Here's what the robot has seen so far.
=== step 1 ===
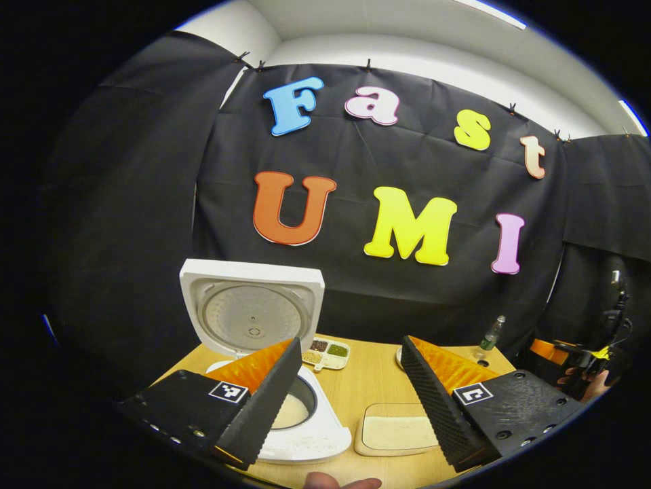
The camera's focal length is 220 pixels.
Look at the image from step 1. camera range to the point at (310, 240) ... 77.0 centimeters.
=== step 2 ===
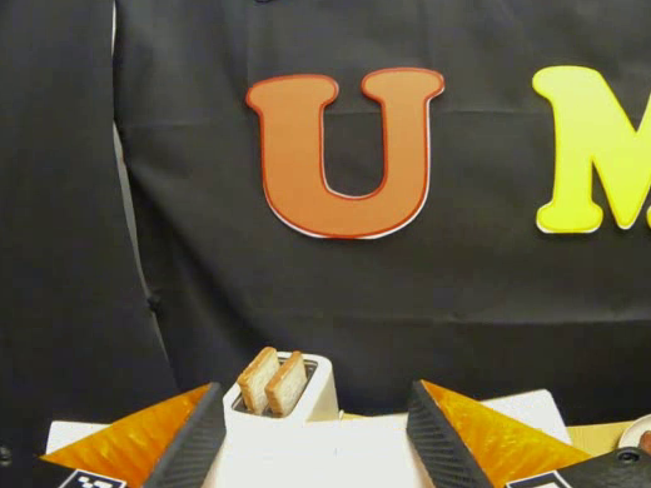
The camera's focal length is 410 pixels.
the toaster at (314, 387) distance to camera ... 47.4 centimeters.
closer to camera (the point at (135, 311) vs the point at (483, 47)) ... The point at (483, 47).
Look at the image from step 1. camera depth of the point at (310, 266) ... 77.8 centimeters.
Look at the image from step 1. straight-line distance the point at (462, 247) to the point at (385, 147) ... 53.3 centimeters.
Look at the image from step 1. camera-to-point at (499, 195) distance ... 65.9 centimeters.
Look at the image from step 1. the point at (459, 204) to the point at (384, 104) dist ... 55.8 centimeters.
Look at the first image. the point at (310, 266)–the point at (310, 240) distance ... 10.2 centimeters.
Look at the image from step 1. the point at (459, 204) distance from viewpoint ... 71.2 centimeters.
